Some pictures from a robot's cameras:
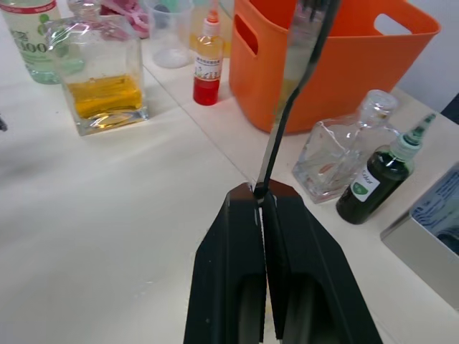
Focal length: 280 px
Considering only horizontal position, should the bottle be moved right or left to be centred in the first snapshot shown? Left
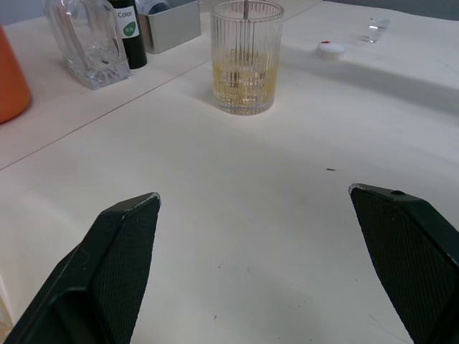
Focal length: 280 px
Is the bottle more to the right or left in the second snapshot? Left
